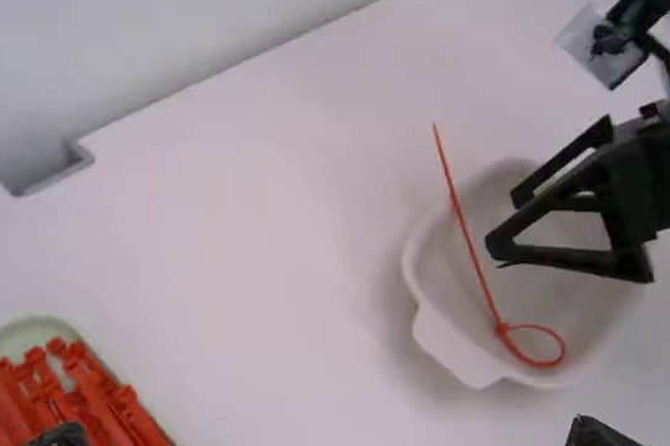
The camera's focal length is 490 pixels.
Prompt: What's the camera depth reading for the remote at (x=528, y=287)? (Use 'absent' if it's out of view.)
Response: absent

